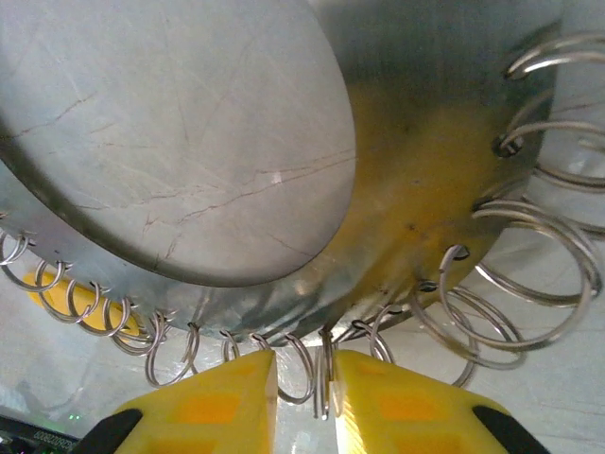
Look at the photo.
### 20 centimetres: is point [43, 215] farther than that from the camera?
no

### How far off is point [231, 340] from whoever took this picture? Answer in a sentence.
Point [231, 340] appears at a camera distance of 11.9 centimetres.

### What distance is point [59, 434] from the camera at? Answer in a sentence.
In this image, the depth of point [59, 434] is roughly 32.0 centimetres.

